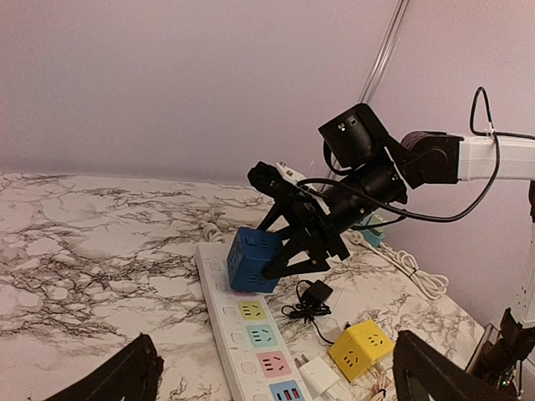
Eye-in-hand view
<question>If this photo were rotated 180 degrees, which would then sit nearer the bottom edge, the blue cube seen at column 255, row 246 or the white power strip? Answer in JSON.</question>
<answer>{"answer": "the blue cube"}</answer>
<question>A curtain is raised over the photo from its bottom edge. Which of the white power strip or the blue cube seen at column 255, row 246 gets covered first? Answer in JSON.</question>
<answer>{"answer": "the white power strip"}</answer>
